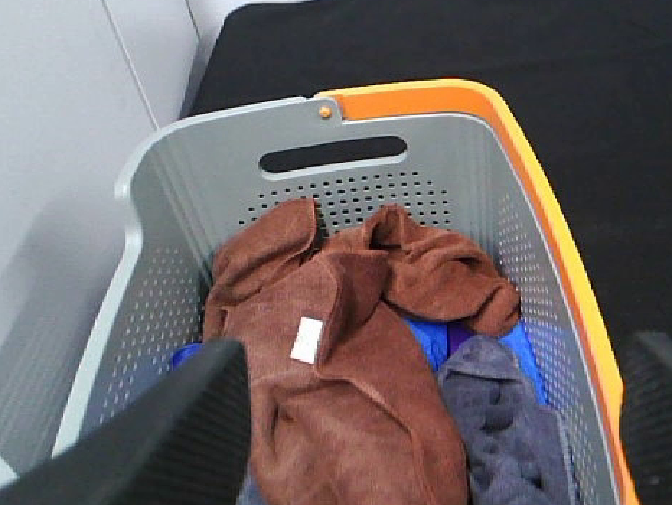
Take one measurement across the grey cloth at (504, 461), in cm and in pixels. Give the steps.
True size ≈ 5.4 cm
Edge pixels: (471, 468), (564, 449)
Size in the image = √((564 - 471)² + (468 - 449)²) = 95 px
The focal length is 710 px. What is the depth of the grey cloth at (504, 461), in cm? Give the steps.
Depth = focal length × true size / size in the image = 710 × 5.4 / 95 = 40.4 cm
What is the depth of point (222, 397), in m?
0.105
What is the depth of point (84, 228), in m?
0.659
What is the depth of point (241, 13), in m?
1.147
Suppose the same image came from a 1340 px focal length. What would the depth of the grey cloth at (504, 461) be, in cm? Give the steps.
Depth = focal length × true size / size in the image = 1340 × 5.4 / 95 = 76.2 cm
